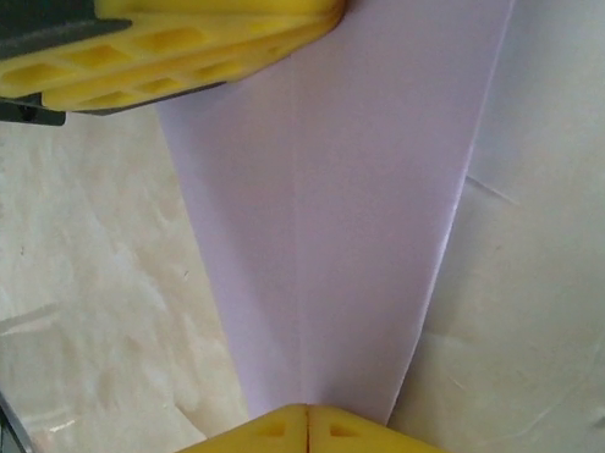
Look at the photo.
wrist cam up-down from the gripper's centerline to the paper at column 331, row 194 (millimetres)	up: 41
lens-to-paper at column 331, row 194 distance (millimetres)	94
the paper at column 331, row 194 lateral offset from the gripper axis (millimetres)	right: 4
